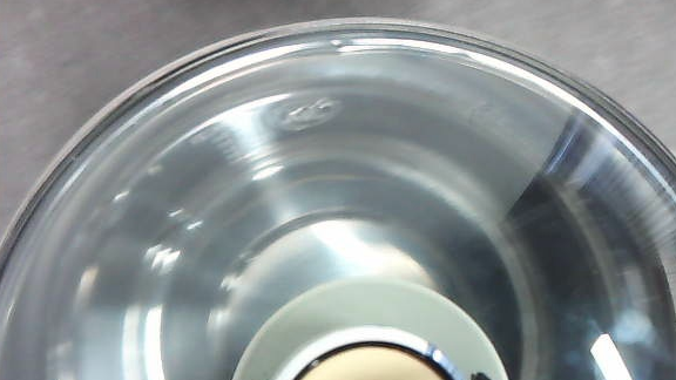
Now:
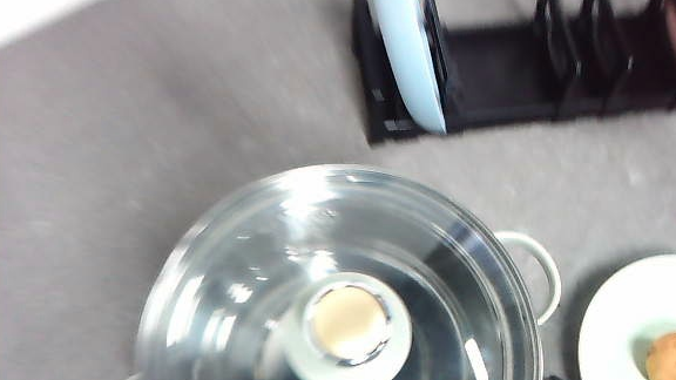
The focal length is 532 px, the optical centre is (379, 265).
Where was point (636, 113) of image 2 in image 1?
out of view
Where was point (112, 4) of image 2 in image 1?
out of view
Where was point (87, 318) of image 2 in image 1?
out of view
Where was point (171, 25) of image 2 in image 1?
out of view
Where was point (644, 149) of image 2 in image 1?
out of view
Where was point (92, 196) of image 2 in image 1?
out of view
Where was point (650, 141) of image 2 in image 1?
out of view
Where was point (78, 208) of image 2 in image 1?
out of view
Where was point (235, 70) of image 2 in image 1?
out of view
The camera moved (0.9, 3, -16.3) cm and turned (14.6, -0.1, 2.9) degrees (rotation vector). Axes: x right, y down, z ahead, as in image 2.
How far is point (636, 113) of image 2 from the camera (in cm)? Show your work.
Match in image 1: out of view, so can't triangulate
Depth by eye ≈ 56.4 cm
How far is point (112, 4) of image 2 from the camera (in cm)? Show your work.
Match in image 1: out of view, so can't triangulate
Depth by eye ≈ 56.0 cm
